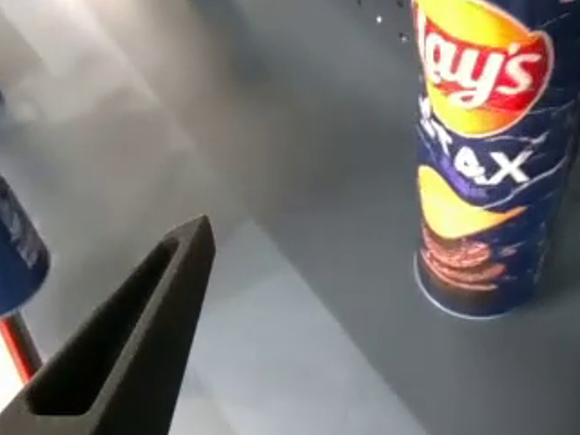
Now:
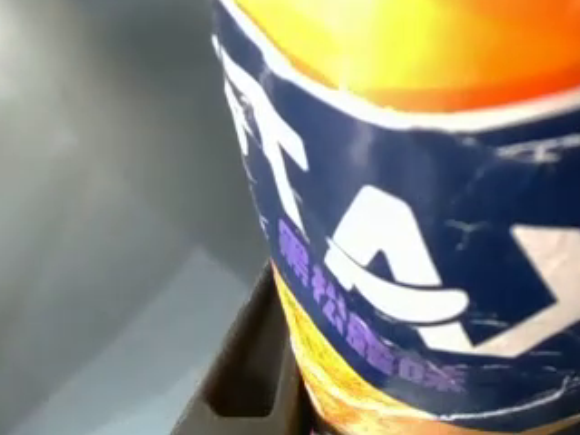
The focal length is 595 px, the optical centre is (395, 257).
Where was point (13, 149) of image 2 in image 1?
[152, 143]
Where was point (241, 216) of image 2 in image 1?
[283, 208]
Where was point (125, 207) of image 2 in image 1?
[214, 192]
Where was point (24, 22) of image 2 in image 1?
[168, 50]
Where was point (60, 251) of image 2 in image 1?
[171, 214]
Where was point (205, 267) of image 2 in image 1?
[254, 238]
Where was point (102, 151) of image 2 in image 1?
[205, 152]
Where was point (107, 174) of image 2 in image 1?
[206, 168]
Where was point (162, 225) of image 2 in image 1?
[233, 207]
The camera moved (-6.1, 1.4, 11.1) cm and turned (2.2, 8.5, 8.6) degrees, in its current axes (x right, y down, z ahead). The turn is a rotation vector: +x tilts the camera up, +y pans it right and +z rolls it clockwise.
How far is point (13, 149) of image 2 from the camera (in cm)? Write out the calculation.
Same point in image 1: (152, 143)
Lens distortion: small
Without the rotation = (152, 143) rotated by (-2.2, -8.5, -8.6) degrees = (29, 206)
Parallax in y = 206 − 149 = 57 px
Pixels from centre = 206 − 257 = -51 px
Depth = (focal length × move down − pixels from centre × move ahead) ÷ parallax = (595 × 1.4 − (-51) × 11.1) ÷ 57 = (833 − (-566.1)) ÷ 57 = 1399.1 ÷ 57 = 24.5 cm
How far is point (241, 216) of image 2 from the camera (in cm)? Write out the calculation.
Same point in image 1: (283, 208)
Lens distortion: small
Without the rotation = (283, 208) rotated by (-2.2, -8.5, -8.6) degrees = (184, 254)
Parallax in x = 184 − 241 = -57 px
Pixels from centre = 184 − 395 = -211 px
Depth = (focal length × move right − pixels from centre × move ahead) ÷ parallax = (595 × (-6.1) − (-211) × 11.1) ÷ (-57) = (-3629.5 − (-2342.1)) ÷ (-57) = -1287.4 ÷ (-57) = 22.6 cm
